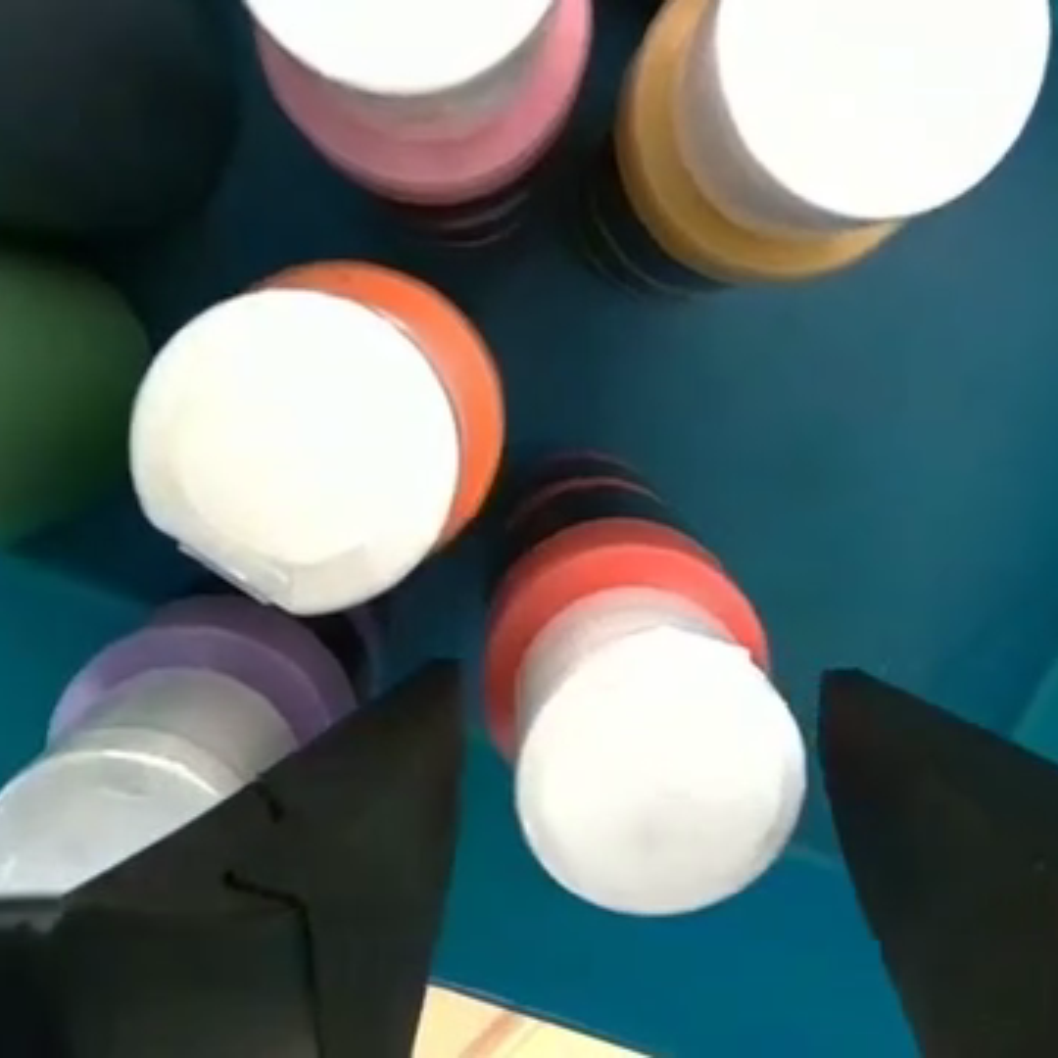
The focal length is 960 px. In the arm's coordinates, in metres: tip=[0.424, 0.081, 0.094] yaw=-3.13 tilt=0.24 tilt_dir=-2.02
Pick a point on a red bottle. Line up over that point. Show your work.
Red bottle: pixel (624, 692)
Spot straight below the gripper: (645, 704)
Offset right in the picture: about -0.007 m
Offset up in the picture: about 0.009 m
Picture right, in the arm's axes = (cos(yaw), sin(yaw)) = (cos(-3.13), sin(-3.13)) = (-1.000, -0.012)
Picture up, in the arm's axes = (-sin(yaw), cos(yaw)) = (0.012, -1.000)
Move = offset right * picture right + offset up * picture up = -0.007 * (-1.000, -0.012) + 0.009 * (0.012, -1.000) = (0.007, -0.009) m
Target = tip + move = (0.424, 0.081) + (0.007, -0.009) = (0.431, 0.072) m
Length of the move = sqrt(0.007^2 + (-0.009)^2) = 0.011 m
Lined up already (within 0.02 m)? 0.011 < 0.02, so yes
